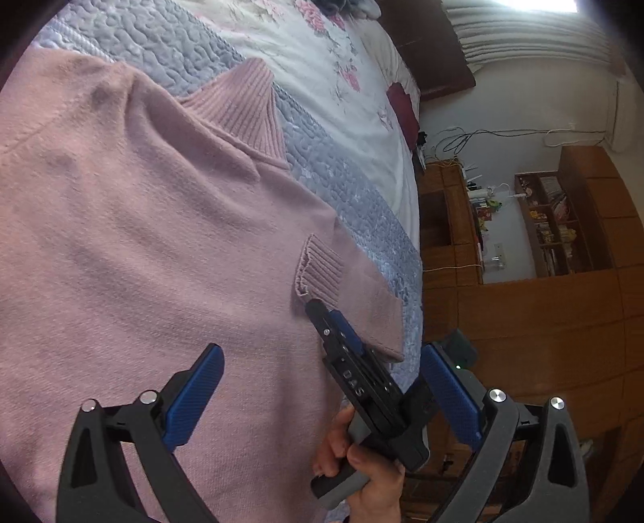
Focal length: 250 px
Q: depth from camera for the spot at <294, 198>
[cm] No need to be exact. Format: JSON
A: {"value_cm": 30}
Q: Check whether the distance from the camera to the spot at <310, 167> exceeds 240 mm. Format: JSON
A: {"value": true}
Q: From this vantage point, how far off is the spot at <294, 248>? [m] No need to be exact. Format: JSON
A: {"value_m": 0.29}
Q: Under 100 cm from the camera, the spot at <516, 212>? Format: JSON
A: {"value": false}
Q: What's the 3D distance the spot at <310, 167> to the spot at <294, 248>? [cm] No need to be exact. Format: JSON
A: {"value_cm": 15}
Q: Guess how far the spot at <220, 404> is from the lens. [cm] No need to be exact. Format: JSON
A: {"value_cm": 17}
